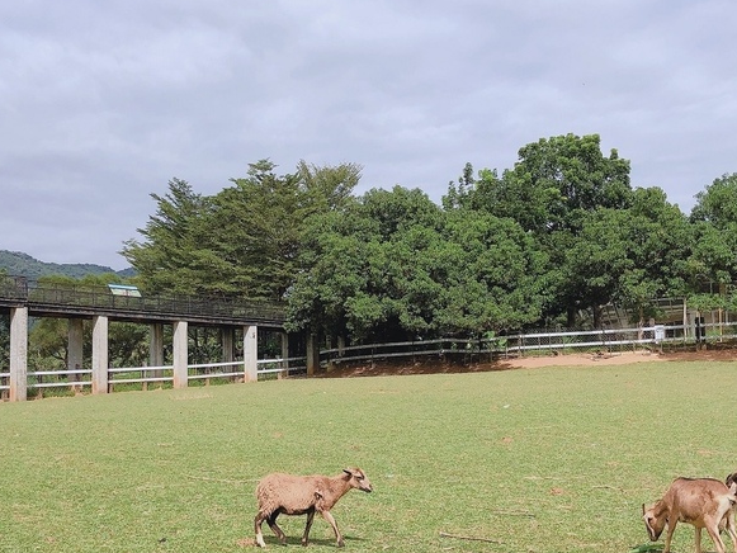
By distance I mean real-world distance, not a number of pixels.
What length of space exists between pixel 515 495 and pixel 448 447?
3.81 meters

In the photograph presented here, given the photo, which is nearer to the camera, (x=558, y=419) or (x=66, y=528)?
(x=66, y=528)

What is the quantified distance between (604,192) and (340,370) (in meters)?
17.3

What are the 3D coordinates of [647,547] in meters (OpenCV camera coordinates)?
(2.29, 2.23, 6.07)

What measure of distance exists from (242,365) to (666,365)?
21.6m

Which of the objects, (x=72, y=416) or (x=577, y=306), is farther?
(x=577, y=306)

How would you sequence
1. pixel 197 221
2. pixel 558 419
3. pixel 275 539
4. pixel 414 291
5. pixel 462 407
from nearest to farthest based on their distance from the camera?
pixel 275 539 < pixel 558 419 < pixel 462 407 < pixel 414 291 < pixel 197 221

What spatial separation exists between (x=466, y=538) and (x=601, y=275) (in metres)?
30.5

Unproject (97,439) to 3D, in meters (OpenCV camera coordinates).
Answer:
(-5.04, 3.02, 13.20)

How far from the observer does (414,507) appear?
7.56m

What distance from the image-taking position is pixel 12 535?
6281 millimetres

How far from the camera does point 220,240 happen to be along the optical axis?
5373 cm

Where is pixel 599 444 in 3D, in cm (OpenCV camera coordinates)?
(366, 270, 1187)

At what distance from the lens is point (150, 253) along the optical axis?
58488mm

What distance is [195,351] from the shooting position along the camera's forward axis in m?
65.2

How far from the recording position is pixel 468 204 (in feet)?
147

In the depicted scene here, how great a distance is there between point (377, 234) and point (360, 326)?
17.8ft

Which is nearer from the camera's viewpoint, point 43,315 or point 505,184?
point 43,315

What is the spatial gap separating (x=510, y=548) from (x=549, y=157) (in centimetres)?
3762

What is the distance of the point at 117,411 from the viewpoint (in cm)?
1989

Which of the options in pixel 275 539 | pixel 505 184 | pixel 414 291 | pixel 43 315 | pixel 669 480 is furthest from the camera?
pixel 505 184

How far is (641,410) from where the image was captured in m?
16.4

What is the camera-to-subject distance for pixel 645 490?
27.5 feet
